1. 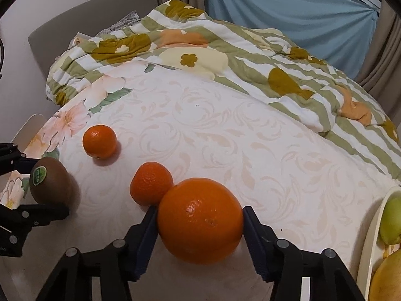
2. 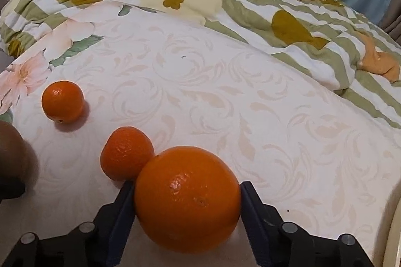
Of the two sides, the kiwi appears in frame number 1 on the left.
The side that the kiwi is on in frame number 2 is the left.
